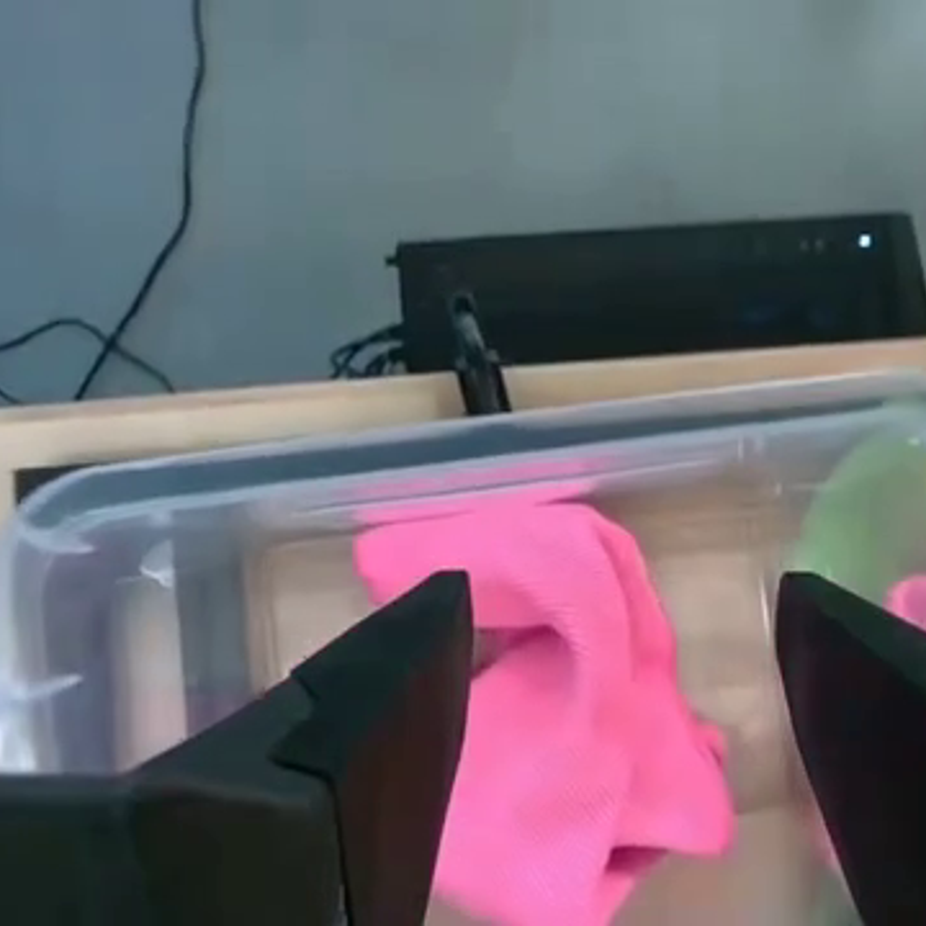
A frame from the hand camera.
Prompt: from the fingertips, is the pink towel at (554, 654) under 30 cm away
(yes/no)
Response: Yes.

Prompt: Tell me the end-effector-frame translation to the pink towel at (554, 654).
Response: 1.2 cm left, 10.5 cm down, 15.6 cm forward.

